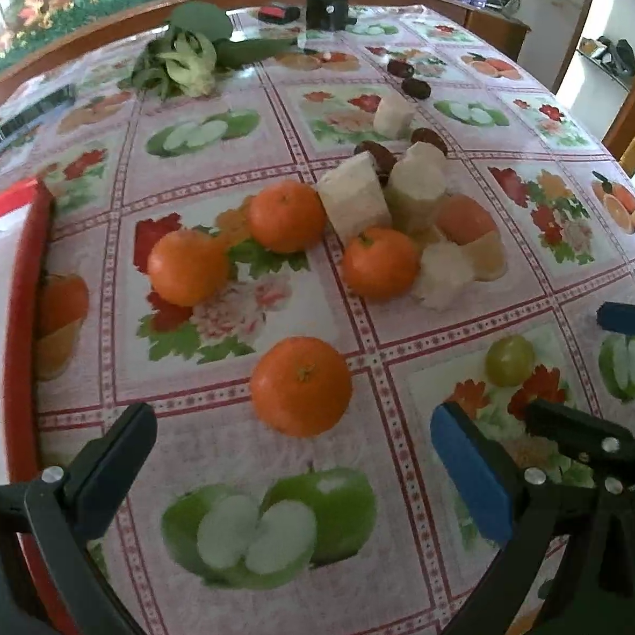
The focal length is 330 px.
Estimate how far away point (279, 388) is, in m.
0.105
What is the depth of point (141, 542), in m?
0.102
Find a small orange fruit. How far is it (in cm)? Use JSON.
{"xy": [302, 380], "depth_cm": 10.4}
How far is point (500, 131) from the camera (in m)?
0.220
